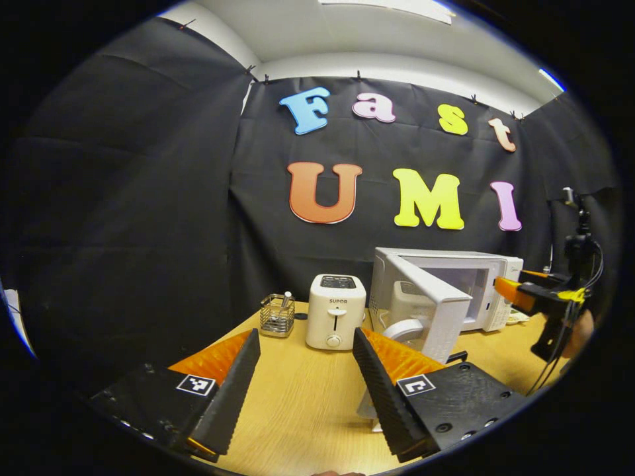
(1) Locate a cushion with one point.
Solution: The camera can't see the cushion from here.
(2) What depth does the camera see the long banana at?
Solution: I don't see a long banana.
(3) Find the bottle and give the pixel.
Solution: This image doesn't seem to have a bottle in it.
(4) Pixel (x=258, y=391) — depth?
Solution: ~10 inches
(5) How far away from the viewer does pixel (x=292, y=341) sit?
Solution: ~18 inches
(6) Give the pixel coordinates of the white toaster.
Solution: (x=335, y=320)
